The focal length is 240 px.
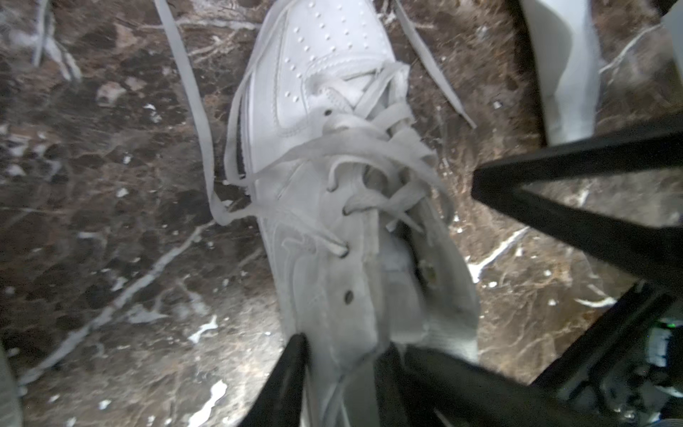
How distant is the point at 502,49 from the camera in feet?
0.781

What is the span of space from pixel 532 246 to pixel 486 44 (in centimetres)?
18.9

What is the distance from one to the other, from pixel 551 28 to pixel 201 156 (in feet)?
1.043

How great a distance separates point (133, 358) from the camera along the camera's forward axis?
0.469ft

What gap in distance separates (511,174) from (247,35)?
0.614 ft

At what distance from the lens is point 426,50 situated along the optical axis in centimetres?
21.3

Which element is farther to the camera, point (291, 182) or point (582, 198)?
point (582, 198)

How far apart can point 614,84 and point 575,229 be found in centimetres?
33.8

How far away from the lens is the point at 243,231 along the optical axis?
0.164 metres

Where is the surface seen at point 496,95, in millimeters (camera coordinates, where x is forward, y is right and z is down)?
(232, 156, -101)

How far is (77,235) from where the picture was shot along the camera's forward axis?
0.140m

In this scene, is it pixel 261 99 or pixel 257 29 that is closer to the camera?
pixel 261 99

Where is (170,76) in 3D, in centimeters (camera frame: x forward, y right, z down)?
(15.9, -10.9, -8.1)

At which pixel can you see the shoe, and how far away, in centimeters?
(332, 185), 9.1 centimeters

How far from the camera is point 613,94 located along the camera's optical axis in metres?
0.278

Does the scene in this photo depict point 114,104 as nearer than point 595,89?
Yes

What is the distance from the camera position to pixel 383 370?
7.1 centimetres

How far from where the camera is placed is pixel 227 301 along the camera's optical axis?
0.158 m
